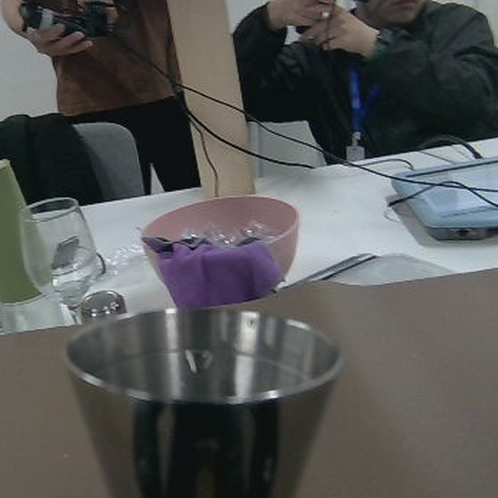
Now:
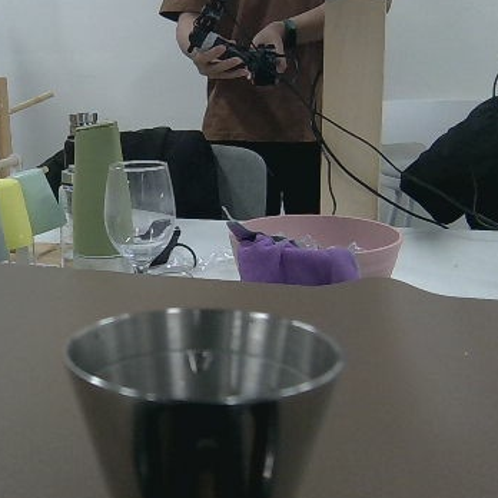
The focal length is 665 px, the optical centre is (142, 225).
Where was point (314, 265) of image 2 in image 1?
[235, 267]
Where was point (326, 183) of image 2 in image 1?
[202, 153]
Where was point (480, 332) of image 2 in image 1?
[413, 322]
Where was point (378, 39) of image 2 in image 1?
[222, 5]
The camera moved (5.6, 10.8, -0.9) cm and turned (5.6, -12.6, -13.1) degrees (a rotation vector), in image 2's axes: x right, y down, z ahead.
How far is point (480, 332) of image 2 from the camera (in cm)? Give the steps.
Match in image 1: (413, 322)
Lens distortion: small
Without the rotation = (413, 322) rotated by (-5.6, 12.6, 13.1) degrees = (569, 493)
Shift in y = 493 - 332 = 161 px
Pixels from centre = 493 - 225 = 268 px
Depth = (focal length × move down - pixels from centre × move ahead) / shift = (665 × 10.8 - 268 × (-0.9)) / 161 = (7182 - (-241.2)) / 161 = 7423.2 / 161 = 46.1 cm
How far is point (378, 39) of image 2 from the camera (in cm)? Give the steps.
Match in image 1: (222, 5)
Lens distortion: small
Without the rotation = (222, 5) rotated by (-5.6, 12.6, 13.1) degrees = (415, 105)
Shift in y = 105 - 39 = 66 px
Pixels from centre = 105 - 225 = -120 px
Depth = (focal length × move down - pixels from centre × move ahead) / shift = (665 × 10.8 - (-120) × (-0.9)) / 66 = (7182 - 108) / 66 = 7074 / 66 = 107.2 cm
